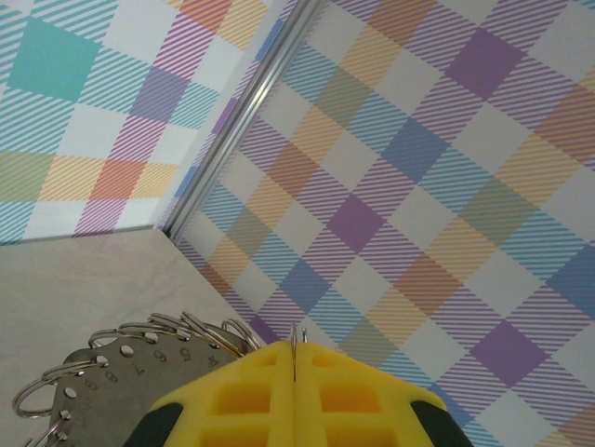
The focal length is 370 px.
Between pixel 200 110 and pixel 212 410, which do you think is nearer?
pixel 212 410

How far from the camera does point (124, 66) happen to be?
522mm

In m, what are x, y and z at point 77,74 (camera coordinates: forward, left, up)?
(0.479, 0.284, 0.199)

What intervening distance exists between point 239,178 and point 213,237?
0.516 ft

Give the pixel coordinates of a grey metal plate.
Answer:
[102,386]

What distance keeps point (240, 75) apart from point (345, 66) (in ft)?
0.683

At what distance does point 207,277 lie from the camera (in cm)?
88.9

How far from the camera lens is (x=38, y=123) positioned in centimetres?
48.4

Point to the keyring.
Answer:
[295,335]

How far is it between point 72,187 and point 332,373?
64.7 cm

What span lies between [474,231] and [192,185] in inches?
23.57

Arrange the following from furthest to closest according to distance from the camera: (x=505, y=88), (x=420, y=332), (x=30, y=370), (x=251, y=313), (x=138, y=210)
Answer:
(x=251, y=313) > (x=138, y=210) > (x=420, y=332) > (x=505, y=88) > (x=30, y=370)

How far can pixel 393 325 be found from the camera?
0.708 meters

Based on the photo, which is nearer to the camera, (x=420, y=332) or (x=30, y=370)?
(x=30, y=370)

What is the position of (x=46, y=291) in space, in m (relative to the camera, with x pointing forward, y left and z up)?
(0.540, 0.367, -0.099)

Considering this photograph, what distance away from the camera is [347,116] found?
0.712 m

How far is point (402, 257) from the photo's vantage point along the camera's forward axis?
69.1cm

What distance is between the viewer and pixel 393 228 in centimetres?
69.3

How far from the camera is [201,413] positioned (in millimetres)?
60
